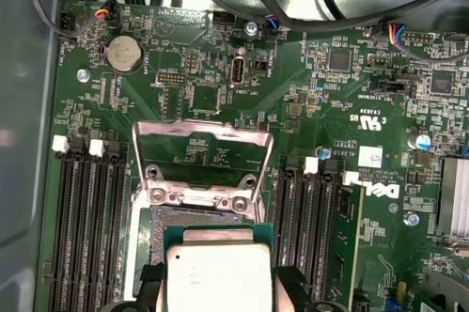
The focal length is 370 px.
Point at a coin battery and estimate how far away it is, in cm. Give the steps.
Position in the image: (123, 53)
Edge pixels: (110, 39), (139, 68)
Size in the image = √((139 − 110)² + (68 − 39)²) = 41 px
Physical size ≈ 2.3 cm
Distance = focal length × physical size ÷ size in the image = 370 × 2.3 ÷ 41 = 20.8 cm
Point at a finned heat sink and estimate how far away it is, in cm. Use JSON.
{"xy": [467, 197], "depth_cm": 19.8}
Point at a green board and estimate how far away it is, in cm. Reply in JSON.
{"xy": [329, 105], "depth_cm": 21.1}
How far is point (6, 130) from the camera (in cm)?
17.6
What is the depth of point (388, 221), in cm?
20.9
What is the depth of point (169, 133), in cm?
21.5
